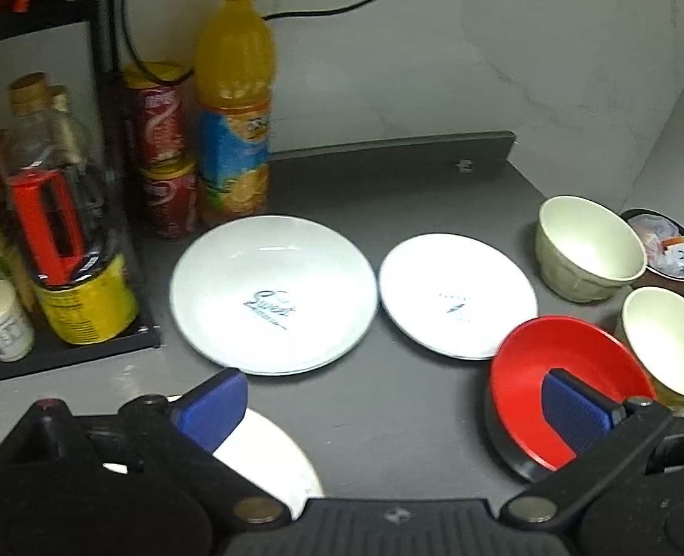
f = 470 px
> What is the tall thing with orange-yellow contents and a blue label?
A plastic drink bottle
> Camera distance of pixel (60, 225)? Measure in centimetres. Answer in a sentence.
Along the camera's viewing axis, pixel (60, 225) is 32.2 cm out.
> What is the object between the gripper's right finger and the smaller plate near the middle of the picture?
It is a bowl with a red inside and a dark outside.
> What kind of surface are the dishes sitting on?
They are sitting on a smooth grey countertop.
